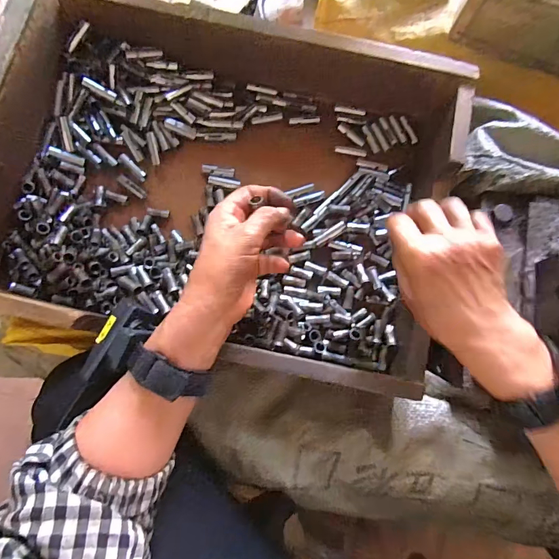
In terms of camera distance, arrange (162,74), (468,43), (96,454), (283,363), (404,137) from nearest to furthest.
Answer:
(96,454)
(283,363)
(162,74)
(404,137)
(468,43)

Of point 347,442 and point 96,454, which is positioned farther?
point 347,442

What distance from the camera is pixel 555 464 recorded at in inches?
12.05

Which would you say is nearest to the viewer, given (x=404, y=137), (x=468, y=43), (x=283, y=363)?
(x=283, y=363)

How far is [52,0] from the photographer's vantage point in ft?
1.14

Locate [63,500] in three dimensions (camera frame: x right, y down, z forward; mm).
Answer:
(-146, 147, 255)

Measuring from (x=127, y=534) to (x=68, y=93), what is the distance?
420mm

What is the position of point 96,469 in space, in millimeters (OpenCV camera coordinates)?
(-132, 135, 272)

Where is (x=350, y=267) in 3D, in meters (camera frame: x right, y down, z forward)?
(0.077, -0.015, 0.426)

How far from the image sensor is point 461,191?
435 millimetres

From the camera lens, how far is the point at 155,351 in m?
0.28

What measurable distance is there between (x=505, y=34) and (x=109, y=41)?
47.6 centimetres

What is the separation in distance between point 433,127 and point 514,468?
36.2 cm

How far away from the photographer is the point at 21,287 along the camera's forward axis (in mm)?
364

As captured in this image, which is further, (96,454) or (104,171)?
(104,171)

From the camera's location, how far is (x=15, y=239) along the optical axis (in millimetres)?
373

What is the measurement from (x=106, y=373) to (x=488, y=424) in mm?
372

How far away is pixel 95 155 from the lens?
16.17 inches

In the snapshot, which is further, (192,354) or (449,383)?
(449,383)

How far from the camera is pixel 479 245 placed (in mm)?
304

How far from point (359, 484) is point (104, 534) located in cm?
24.8

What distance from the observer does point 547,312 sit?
0.36m

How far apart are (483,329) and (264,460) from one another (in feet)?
0.80
